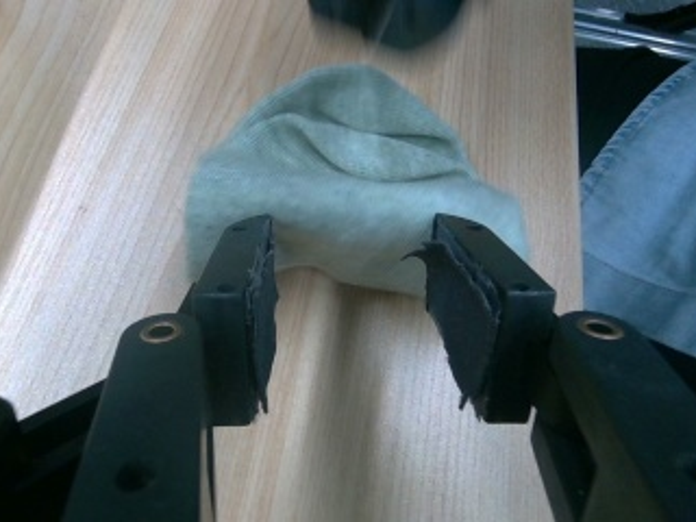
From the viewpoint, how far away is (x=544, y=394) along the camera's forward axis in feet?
0.25

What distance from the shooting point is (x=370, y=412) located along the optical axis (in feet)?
0.43

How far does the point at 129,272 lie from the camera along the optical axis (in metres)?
0.14

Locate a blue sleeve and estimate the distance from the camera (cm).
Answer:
[686, 218], 25.5 cm

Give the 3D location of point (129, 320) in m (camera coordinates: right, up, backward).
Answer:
(-0.064, -0.018, -0.134)

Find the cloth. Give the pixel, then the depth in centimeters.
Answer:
(359, 185), 10.6 centimeters

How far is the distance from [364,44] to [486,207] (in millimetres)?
102

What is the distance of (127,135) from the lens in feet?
0.51

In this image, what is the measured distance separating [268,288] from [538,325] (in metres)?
0.05

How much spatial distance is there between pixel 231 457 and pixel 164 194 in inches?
3.28

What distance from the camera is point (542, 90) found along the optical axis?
0.18m

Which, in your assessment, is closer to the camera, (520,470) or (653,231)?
(520,470)

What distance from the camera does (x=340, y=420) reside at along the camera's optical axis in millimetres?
131

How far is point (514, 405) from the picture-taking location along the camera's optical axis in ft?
0.26

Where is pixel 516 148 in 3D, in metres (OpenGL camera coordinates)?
(0.059, 0.039, -0.169)

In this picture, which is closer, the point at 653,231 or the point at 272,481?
the point at 272,481

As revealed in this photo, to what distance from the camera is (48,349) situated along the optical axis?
0.423ft

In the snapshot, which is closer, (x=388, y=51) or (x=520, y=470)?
(x=520, y=470)
